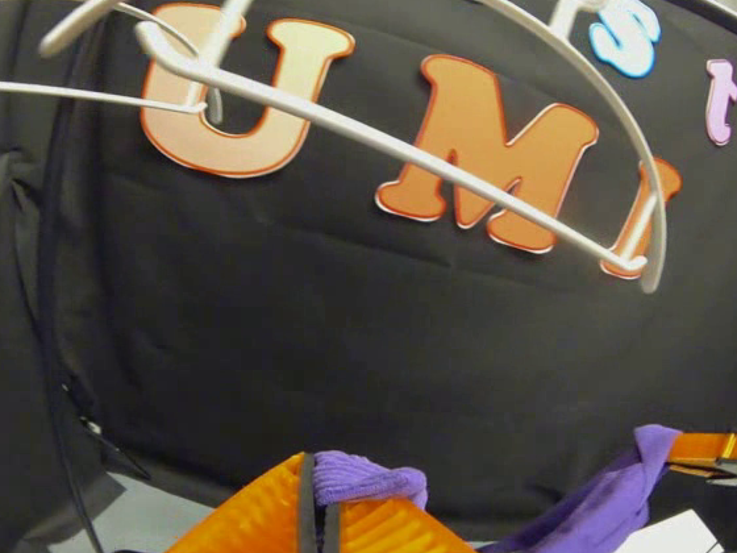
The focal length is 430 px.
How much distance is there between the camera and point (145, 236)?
0.715m

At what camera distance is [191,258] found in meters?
0.732

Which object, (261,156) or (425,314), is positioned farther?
(425,314)

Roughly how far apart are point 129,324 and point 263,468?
0.535 metres

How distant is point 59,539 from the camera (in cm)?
65.8

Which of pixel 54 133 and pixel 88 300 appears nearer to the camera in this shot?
pixel 54 133

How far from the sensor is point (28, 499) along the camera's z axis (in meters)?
0.602

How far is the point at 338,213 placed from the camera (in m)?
0.702

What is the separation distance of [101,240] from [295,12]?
616 mm

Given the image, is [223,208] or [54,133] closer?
[54,133]

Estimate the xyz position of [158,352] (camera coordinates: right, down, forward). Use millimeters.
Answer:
(-453, 193, 822)

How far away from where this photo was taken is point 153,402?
883 millimetres

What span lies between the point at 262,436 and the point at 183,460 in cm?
28.9

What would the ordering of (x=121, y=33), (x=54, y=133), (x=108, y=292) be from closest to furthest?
(x=54, y=133) < (x=121, y=33) < (x=108, y=292)

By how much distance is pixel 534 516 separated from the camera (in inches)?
42.58

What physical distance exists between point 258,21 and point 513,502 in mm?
1470

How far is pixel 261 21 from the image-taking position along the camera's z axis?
535mm

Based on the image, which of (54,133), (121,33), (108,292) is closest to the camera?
(54,133)

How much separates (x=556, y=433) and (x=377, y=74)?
0.992 meters

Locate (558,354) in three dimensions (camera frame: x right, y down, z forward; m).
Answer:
(0.420, 0.195, 0.843)

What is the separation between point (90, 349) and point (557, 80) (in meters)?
1.193

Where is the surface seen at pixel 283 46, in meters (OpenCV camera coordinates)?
(-0.125, -0.411, 0.561)

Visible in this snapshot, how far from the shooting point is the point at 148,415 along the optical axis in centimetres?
90.4
